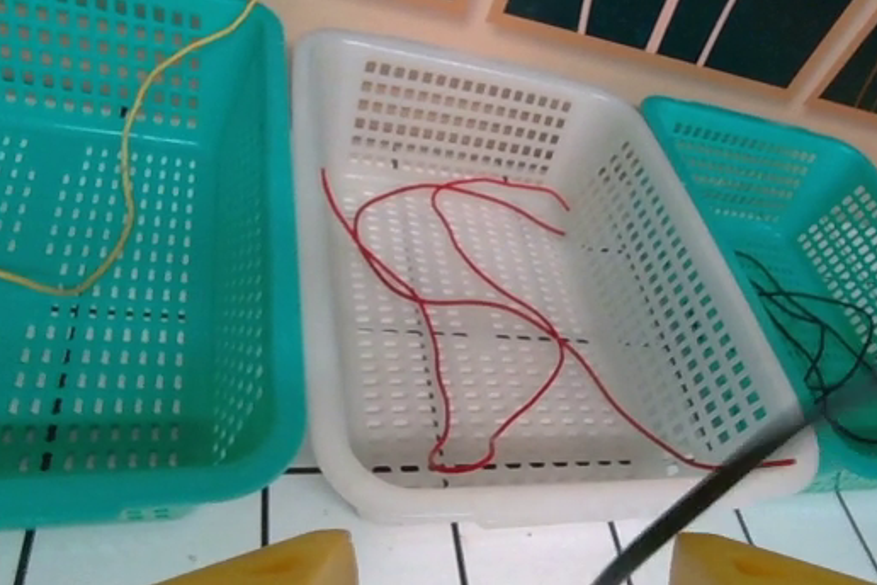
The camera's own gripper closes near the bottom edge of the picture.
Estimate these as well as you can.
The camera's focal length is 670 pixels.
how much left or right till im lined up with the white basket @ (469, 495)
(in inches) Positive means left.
0.6
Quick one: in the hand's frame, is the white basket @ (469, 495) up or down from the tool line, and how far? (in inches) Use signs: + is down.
4.3
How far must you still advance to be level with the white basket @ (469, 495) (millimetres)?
139
